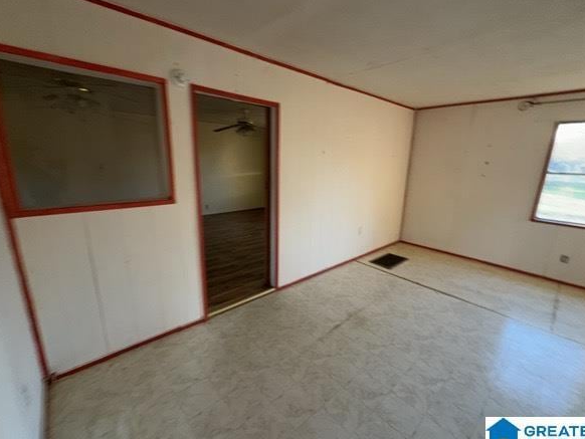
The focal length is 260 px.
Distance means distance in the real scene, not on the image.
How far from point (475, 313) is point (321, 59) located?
2.90 m

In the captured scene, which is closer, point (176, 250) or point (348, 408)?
point (348, 408)

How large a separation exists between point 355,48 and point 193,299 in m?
2.55

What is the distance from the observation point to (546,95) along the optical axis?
3.33 meters

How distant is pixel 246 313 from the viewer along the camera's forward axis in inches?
101

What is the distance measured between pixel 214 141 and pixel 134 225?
5.54 m

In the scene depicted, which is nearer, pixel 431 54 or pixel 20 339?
pixel 20 339

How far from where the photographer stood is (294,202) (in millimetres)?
2953

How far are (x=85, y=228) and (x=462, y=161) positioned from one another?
187 inches

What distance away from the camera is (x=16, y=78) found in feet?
9.84

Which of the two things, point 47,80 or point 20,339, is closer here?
point 20,339

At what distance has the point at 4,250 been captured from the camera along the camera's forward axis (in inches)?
51.2

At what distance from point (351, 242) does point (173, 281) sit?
2575 mm

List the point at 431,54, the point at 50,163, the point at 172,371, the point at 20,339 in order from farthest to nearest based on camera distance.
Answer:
the point at 50,163 > the point at 431,54 > the point at 172,371 > the point at 20,339

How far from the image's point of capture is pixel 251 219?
6.69 meters

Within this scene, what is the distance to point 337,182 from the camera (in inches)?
134

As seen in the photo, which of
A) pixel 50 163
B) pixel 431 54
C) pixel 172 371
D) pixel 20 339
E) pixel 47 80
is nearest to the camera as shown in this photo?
pixel 20 339

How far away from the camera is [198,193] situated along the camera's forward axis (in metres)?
2.20

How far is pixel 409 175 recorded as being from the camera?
470 centimetres

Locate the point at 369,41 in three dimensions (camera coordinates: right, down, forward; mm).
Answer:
(579, -1356, 2012)

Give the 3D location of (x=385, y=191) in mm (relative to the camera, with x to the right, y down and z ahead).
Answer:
(1516, -462, 4328)

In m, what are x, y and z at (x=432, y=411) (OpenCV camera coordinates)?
(0.85, 1.17, 1.61)

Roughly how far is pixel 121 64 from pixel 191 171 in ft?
2.66
